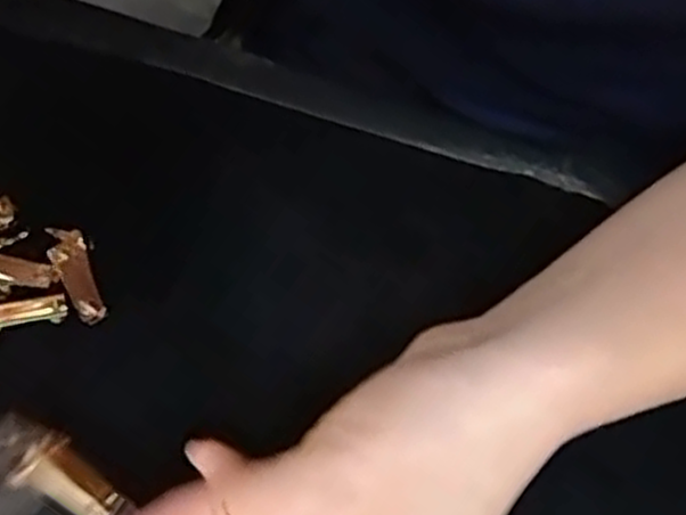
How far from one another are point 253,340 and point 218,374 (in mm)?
18

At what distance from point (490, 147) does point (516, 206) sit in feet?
0.08

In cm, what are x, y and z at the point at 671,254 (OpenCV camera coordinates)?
(9.5, -0.1, 25.6)

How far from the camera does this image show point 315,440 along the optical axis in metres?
0.23

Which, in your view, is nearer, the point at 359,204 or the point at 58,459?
the point at 58,459

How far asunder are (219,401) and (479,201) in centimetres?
12.1

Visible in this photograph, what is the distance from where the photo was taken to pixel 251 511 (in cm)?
22.8

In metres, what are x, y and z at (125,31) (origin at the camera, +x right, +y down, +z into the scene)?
(-0.086, -0.089, 0.348)

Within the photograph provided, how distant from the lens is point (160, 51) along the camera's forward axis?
1.141ft

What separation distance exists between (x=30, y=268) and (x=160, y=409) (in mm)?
69

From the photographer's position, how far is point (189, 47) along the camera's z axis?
1.144 ft

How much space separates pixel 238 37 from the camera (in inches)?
19.23

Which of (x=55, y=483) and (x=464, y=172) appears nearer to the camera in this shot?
(x=55, y=483)

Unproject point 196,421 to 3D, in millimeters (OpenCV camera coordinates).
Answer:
(-53, 59, 316)

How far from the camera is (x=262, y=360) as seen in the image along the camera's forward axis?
322 millimetres

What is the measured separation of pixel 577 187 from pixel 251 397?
0.14m

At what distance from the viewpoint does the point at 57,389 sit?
0.31m

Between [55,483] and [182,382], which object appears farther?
[182,382]

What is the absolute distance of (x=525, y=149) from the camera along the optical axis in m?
0.34

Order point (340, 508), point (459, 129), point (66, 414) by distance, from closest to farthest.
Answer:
point (340, 508) → point (66, 414) → point (459, 129)

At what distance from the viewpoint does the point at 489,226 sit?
32.9 centimetres

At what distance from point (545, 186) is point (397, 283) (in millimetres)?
68

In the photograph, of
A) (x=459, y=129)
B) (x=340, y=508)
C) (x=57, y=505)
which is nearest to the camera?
(x=340, y=508)
